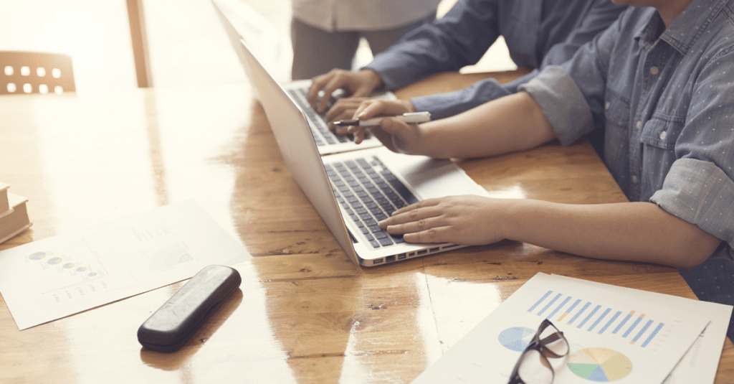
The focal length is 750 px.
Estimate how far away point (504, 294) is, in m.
0.81
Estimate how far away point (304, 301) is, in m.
0.81
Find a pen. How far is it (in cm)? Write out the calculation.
Location: (378, 119)
Endpoints: (334, 123), (430, 116)
Apparent size = sqrt((430 - 334)^2 + (123 - 116)^2) = 96 px
True size: about 13.7 cm
Distance = focal length * true size / apparent size = 750 * 13.7 / 96 = 107.0 cm
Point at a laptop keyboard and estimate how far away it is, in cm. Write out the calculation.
Location: (369, 196)
Endpoints: (345, 161), (401, 242)
Apparent size = sqrt((401 - 345)^2 + (242 - 161)^2) = 98 px
True size: about 13.1 cm
Distance = focal length * true size / apparent size = 750 * 13.1 / 98 = 100.3 cm
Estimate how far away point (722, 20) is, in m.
0.92
